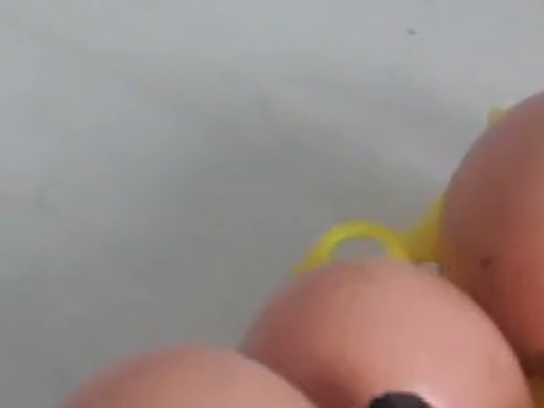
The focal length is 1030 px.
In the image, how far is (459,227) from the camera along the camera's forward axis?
0.173 metres

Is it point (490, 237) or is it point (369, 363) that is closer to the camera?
point (369, 363)

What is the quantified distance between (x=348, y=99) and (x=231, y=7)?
0.181ft

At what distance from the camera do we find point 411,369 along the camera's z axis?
0.454 feet

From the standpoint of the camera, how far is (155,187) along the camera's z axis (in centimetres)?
26.4

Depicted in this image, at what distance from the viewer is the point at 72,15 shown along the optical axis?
12.42 inches

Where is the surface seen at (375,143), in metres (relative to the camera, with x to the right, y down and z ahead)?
(0.026, -0.015, 0.265)

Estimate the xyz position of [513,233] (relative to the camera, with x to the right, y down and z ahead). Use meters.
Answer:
(0.037, 0.004, 0.163)

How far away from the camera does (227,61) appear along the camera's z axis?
293mm

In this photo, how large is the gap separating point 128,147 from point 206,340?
0.068 m

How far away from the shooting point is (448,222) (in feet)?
0.576

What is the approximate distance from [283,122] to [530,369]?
0.119 m

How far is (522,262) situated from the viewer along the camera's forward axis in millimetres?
163

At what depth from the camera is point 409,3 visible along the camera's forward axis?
0.984ft

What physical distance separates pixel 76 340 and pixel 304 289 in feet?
0.329

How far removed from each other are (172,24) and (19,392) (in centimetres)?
12.8

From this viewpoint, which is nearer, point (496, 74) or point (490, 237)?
point (490, 237)

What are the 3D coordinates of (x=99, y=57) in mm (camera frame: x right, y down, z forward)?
(-51, -43, 301)

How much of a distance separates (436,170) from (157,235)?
70mm

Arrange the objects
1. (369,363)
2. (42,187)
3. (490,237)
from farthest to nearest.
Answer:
(42,187) > (490,237) > (369,363)

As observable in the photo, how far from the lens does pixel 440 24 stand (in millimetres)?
293

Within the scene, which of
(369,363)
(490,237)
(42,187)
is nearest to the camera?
(369,363)
